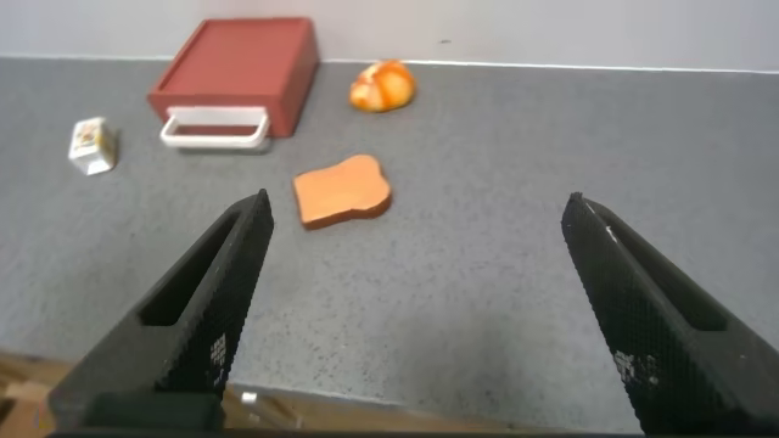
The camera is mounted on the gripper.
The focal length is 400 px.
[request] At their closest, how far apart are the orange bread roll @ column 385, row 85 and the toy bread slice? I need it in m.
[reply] Roughly 0.113 metres
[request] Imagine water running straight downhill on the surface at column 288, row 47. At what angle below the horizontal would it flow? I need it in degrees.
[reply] Roughly 4 degrees
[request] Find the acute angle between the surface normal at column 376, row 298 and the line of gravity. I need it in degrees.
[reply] Roughly 0 degrees
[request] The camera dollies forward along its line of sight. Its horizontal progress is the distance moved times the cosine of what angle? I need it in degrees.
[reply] Roughly 53 degrees
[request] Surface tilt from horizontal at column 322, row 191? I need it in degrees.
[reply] Roughly 2 degrees
